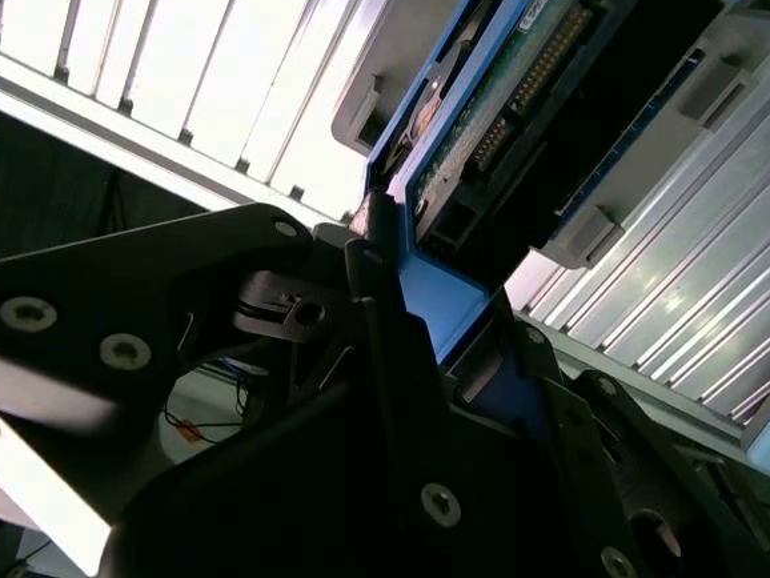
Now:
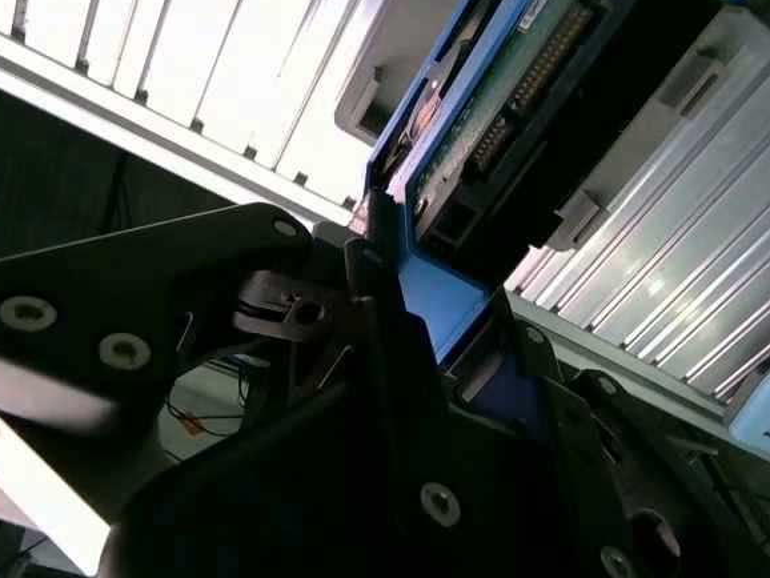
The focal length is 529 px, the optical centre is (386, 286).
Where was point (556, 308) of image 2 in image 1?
[565, 327]
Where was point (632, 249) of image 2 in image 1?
[647, 266]
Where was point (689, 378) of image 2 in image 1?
[704, 399]
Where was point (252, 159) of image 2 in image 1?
[244, 172]
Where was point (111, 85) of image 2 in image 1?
[93, 95]
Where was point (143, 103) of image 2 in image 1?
[127, 113]
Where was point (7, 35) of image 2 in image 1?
out of view
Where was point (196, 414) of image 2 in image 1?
[194, 422]
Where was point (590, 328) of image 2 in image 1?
[602, 348]
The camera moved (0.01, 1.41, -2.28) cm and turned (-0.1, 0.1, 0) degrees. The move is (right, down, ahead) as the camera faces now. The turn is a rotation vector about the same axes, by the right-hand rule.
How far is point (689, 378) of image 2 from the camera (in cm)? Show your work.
Same point in image 1: (704, 399)
Lens distortion: small
Corrected for the turn = (704, 399) rotated by (0.1, -0.1, 0) degrees = (703, 398)
Shift in y = 398 - 378 = 20 px
Pixels from centre = 398 - 286 = 112 px
Depth = (focal length × move down - pixels from centre × move ahead) / shift = (529 × 1.41 - 112 × (-2.28)) / 20 = (745.89 - (-255.36)) / 20 = 1001.25 / 20 = 50.1 cm
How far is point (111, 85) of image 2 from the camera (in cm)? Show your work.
Same point in image 1: (93, 95)
Lens distortion: small
Corrected for the turn = (93, 95) rotated by (0.1, -0.1, 0) degrees = (92, 94)
Shift in x = 92 - 111 = -19 px
Pixels from centre = 92 - 386 = -294 px
Depth = (focal length × move right - pixels from centre × move ahead) / shift = (529 × 0.01 - (-294) × (-2.28)) / (-19) = (5.29 - 670.32) / (-19) = -665.03 / (-19) = 35.0 cm
